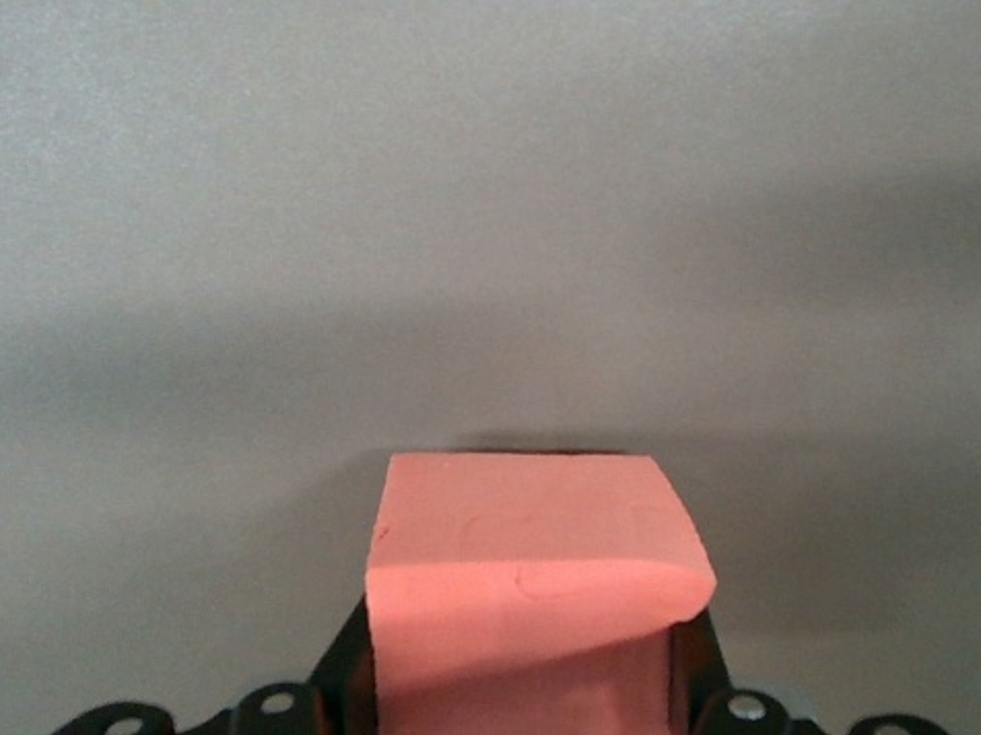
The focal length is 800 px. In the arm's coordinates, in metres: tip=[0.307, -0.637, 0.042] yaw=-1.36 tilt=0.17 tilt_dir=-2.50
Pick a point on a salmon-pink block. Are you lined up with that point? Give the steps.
Salmon-pink block: pixel (532, 579)
Going straight down, the gripper lands at: (533, 658)
Offset right in the image: about 0.001 m
Offset up in the image: about 0.032 m
Image right, in the arm's axes = (cos(yaw), sin(yaw)) = (cos(-1.36), sin(-1.36)) = (0.209, -0.978)
Image up, in the arm's axes = (-sin(yaw), cos(yaw)) = (0.978, 0.209)
Move = offset right * image right + offset up * image up = 0.001 * (0.209, -0.978) + 0.032 * (0.978, 0.209) = (0.032, 0.006) m
Target = tip + move = (0.307, -0.637) + (0.032, 0.006) = (0.339, -0.631) m
Distance to move = sqrt(0.032^2 + 0.006^2) = 0.033 m
Lined up (within 0.02 m)? 0.033 >= 0.02, so no
